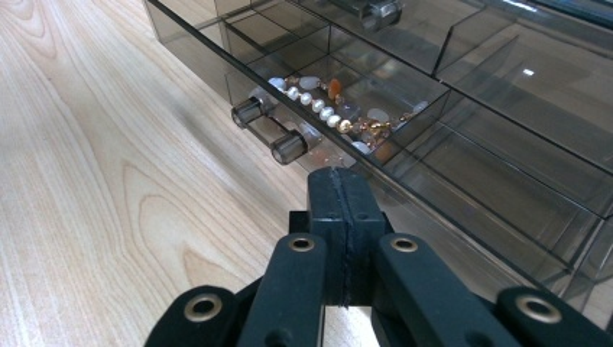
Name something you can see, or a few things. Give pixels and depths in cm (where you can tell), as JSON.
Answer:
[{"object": "open drawer", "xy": [405, 122]}, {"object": "counter", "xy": [109, 181], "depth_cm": 17.4}]

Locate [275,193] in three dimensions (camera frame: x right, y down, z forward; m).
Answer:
(-0.016, 0.011, 0.168)

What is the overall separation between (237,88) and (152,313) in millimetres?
106

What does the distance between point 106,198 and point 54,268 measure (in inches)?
1.54

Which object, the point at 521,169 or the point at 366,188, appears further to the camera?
the point at 521,169

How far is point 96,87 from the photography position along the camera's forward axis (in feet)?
0.731

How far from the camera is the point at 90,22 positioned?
278 millimetres

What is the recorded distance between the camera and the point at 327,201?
0.084m

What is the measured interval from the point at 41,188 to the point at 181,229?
8.7 cm

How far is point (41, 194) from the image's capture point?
16.9 cm

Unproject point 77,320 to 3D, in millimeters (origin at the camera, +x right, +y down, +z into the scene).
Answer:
(-96, 62, 131)

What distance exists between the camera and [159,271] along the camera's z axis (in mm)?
143

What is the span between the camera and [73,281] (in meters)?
0.141

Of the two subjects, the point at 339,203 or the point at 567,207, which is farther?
the point at 567,207

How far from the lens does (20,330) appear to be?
0.129 meters

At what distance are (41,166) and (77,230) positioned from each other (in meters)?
0.056

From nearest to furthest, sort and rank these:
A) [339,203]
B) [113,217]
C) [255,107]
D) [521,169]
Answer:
[339,203], [255,107], [113,217], [521,169]

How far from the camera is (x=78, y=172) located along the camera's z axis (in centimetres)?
17.8
